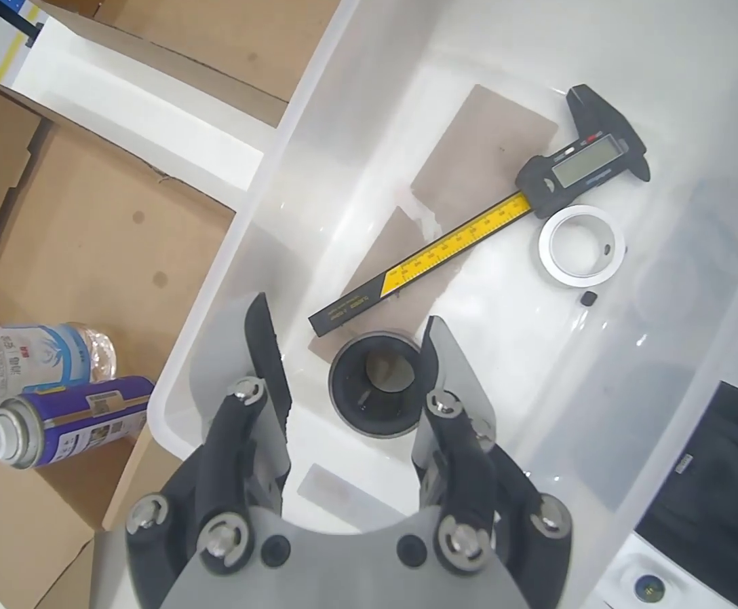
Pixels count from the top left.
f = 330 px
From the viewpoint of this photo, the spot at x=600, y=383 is 204mm away.
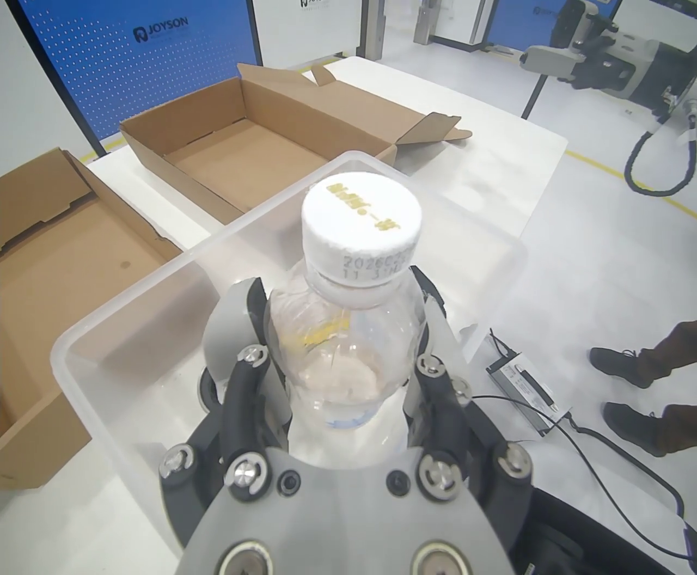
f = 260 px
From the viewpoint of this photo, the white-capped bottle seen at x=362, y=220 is 74mm away.
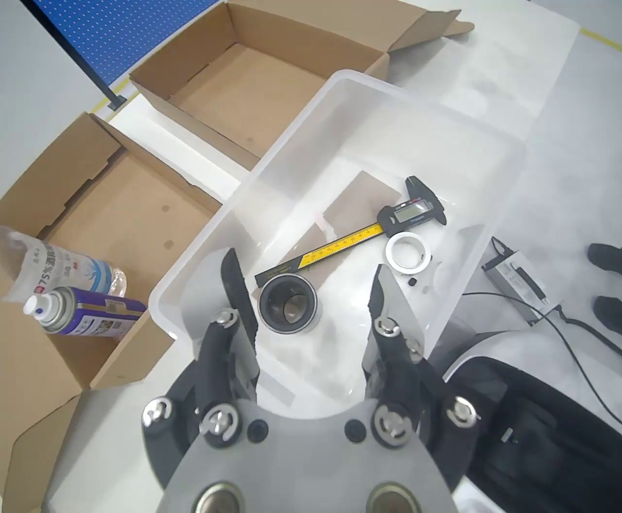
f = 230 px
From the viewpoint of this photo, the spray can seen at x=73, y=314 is 191mm away.
